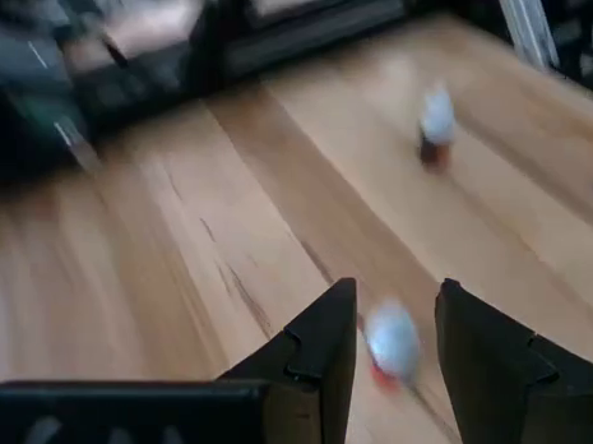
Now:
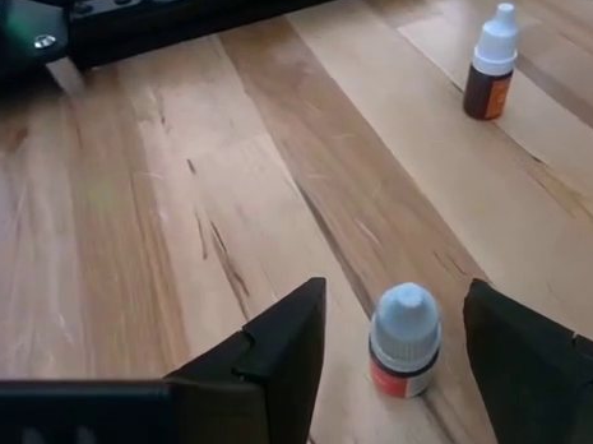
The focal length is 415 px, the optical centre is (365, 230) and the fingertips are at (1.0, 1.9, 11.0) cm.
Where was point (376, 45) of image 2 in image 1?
[342, 105]
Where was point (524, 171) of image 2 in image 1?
[472, 212]
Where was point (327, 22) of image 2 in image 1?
[298, 85]
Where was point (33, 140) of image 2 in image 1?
[63, 210]
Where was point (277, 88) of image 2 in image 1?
[265, 151]
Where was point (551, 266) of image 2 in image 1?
[496, 282]
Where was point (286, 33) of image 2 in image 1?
[265, 99]
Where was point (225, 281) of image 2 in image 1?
[247, 312]
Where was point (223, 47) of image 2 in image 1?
[215, 119]
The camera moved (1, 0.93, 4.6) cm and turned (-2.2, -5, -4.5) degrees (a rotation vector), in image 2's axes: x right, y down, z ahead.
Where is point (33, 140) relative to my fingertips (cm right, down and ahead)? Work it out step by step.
Same point in image 1: (63, 210)
Lens distortion: small
Corrected for the turn = (63, 210) rotated by (2.2, 5, 4.5) degrees = (117, 175)
Disparity in x = 117 − 33 = 84 px
Pixels from centre = 117 − 365 = -248 px
Depth = (focal length × move right − pixels from centre × move ahead) ÷ disparity = (415 × 1 − (-248) × 4.6) ÷ 84 = (415 − (-1140.8)) ÷ 84 = 1555.8 ÷ 84 = 18.5 cm
Right of the camera ≈ -15.0 cm
Down from the camera ≈ -4.1 cm
From the fingertips = (right, down, depth) − fingertips = (-15.0, -4.1, 18.5) − (1.0, 1.9, 11.0) = (-16.0, -6.0, 7.5) cm
Is that point where the fingertips would close? no
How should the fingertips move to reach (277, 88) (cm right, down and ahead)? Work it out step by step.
Same point in image 1: (265, 151)
Lens distortion: small
Corrected for the turn = (265, 151) rotated by (2.2, 5, 4.5) degrees = (309, 130)
Disparity in y = 130 − 88 = 42 px
Pixels from centre = 130 − 230 = -100 px
Depth = (focal length × move down − pixels from centre × move ahead) ÷ disparity = (415 × 0.93 − (-100) × 4.6) ÷ 42 = (385.95 − (-460)) ÷ 42 = 845.95 ÷ 42 = 20.1 cm
Right of the camera = (x − centre x) × depth ÷ focal length = (277 − 365) × 20.1 ÷ 415 = -4.3 cm
Down from the camera = (y − centre y) × depth ÷ focal length = (88 − 230) × 20.1 ÷ 415 = -6.9 cm
From the fingertips = (right, down, depth) − fingertips = (-4.3, -6.9, 20.1) − (1.0, 1.9, 11.0) = (-5.3, -8.8, 9.1) cm
Is that point where the fingertips would close? no
